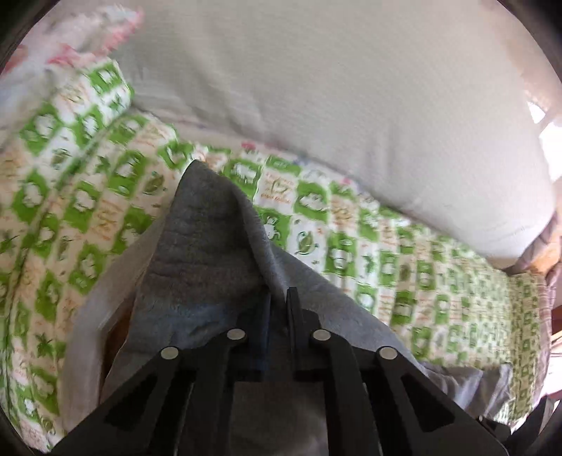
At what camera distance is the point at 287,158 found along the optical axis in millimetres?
231

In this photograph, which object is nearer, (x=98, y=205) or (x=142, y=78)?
(x=98, y=205)

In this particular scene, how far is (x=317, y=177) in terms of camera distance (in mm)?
232

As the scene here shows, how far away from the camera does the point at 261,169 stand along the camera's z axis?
210 mm

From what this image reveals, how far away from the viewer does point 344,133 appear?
0.226m

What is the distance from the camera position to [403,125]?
19.0cm

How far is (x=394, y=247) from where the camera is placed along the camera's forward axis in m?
0.243

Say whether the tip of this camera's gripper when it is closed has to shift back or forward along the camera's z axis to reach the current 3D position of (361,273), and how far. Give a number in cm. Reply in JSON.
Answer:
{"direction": "forward", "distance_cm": 7.8}

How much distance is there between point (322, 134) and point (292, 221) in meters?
0.121

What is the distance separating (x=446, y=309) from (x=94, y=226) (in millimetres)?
414

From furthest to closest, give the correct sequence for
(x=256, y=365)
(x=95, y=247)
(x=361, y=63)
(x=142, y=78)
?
(x=142, y=78) → (x=361, y=63) → (x=95, y=247) → (x=256, y=365)

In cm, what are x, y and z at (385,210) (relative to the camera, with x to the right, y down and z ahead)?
(14.1, -3.4, 26.0)

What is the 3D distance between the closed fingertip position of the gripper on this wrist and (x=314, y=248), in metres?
0.081

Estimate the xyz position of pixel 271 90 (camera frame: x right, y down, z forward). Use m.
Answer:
(-0.008, -0.160, 0.200)

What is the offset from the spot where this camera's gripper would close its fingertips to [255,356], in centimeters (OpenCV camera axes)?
(-0.8, 0.7, -6.3)

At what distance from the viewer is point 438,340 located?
7.98 inches

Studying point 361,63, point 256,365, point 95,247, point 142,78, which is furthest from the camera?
point 142,78

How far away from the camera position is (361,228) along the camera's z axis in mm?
228

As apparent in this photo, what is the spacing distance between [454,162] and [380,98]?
13.1cm

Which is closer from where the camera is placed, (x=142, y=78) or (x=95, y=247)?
(x=95, y=247)

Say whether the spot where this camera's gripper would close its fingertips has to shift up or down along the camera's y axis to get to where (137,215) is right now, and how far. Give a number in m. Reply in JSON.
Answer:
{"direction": "up", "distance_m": 0.051}

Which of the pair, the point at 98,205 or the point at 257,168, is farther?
the point at 257,168

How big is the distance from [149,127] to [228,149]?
0.302ft

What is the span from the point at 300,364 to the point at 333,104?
9.23 inches

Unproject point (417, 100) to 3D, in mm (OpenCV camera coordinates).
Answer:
(146, -142, 159)

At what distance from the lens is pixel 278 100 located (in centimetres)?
21.0

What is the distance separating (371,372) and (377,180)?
265mm
